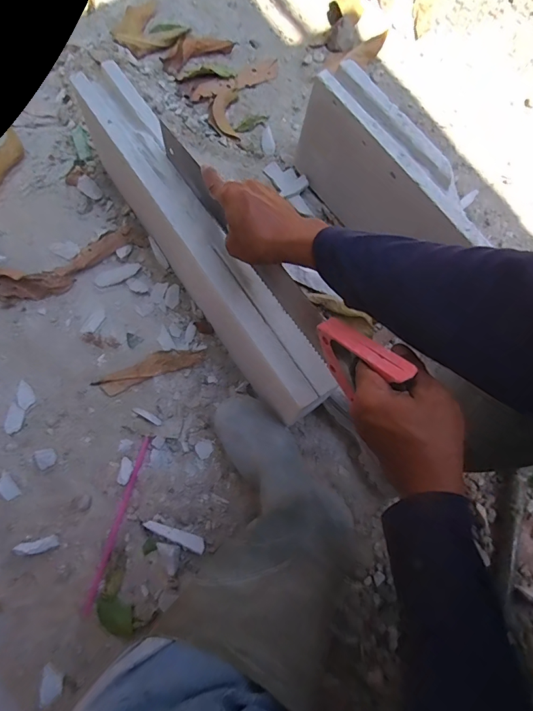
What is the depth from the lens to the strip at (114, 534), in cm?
60.4
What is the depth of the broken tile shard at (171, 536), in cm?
59.7
